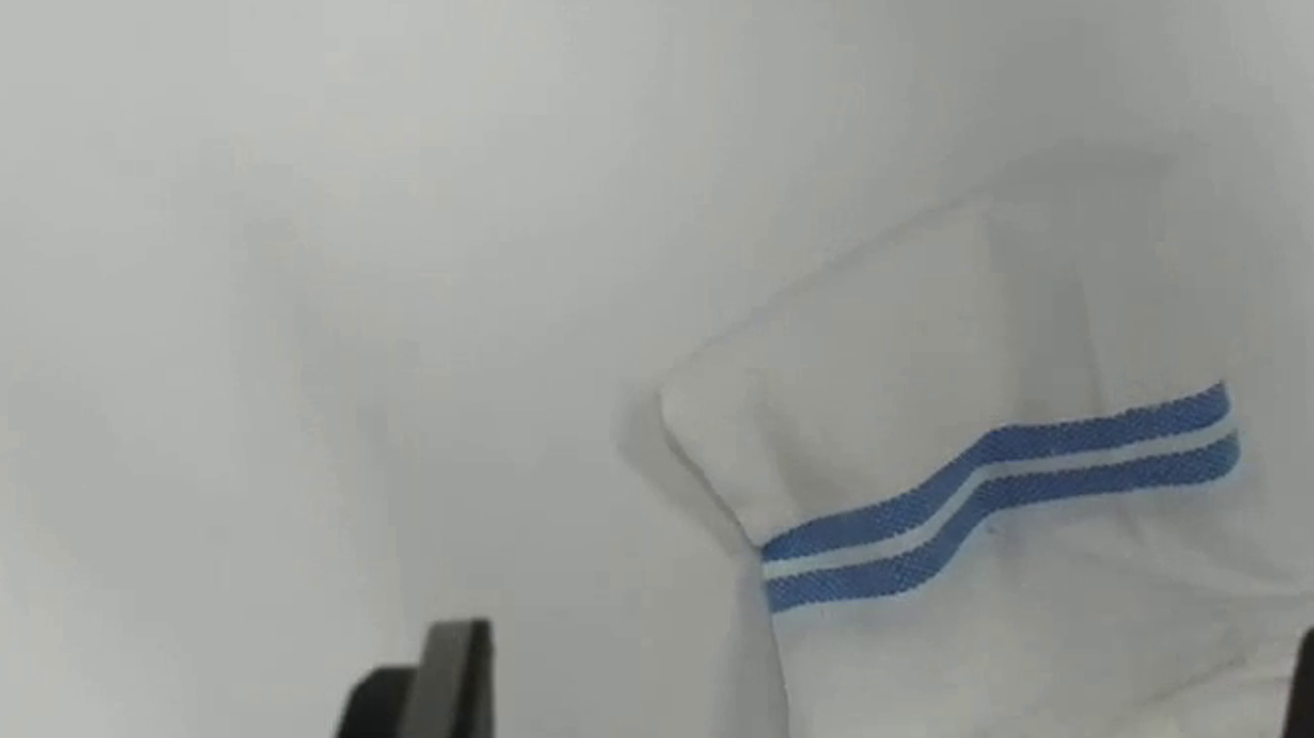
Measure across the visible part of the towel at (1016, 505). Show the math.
Actual size ≈ 14.3 cm
Endpoints: (766, 599), (1244, 420)
Size in pixels = √((1244 − 766)² + (599 − 420)²) = 510 px
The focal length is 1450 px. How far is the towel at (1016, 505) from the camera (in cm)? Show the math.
Depth = focal length × actual size ÷ size in pixels = 1450 × 14.3 ÷ 510 = 40.7 cm
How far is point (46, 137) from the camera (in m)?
0.410
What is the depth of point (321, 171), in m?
0.407
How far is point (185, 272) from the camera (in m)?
0.418
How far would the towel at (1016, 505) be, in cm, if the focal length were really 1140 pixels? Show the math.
Depth = focal length × actual size ÷ size in pixels = 1140 × 14.3 ÷ 510 = 32.0 cm
